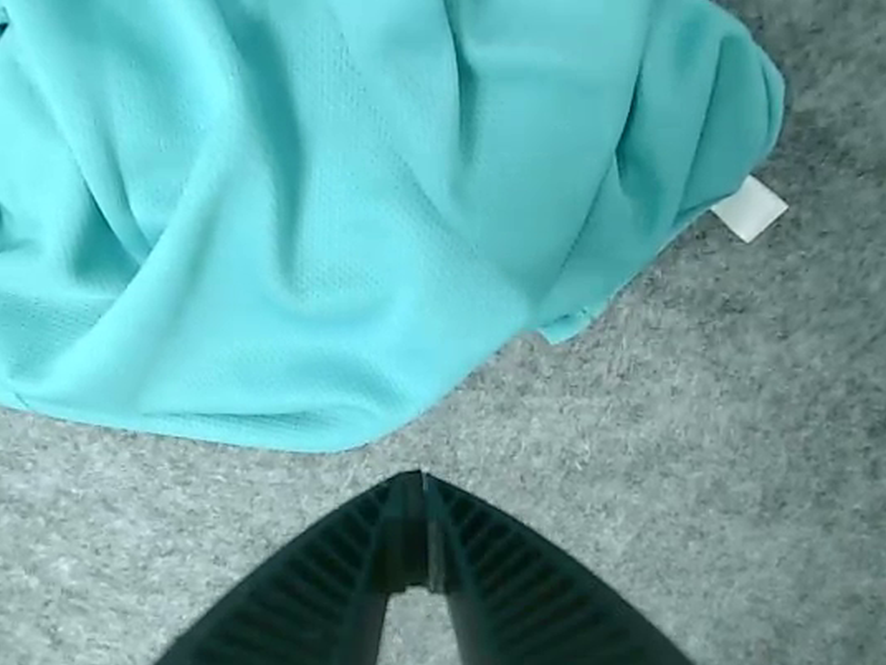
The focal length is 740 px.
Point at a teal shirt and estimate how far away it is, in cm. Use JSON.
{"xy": [257, 202], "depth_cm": 15.8}
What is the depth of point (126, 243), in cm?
17.7
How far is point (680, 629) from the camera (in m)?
0.238
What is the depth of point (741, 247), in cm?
19.3
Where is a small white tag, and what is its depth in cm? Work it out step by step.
Pixel: (747, 210)
Opposite edges: (729, 227), (770, 190)
Span in the image = sqrt((770 - 729)^2 + (227 - 190)^2) = 55 px
Real span: about 1.3 cm
Depth = focal length * real span / span in the image = 740 * 1.3 / 55 = 17.5 cm
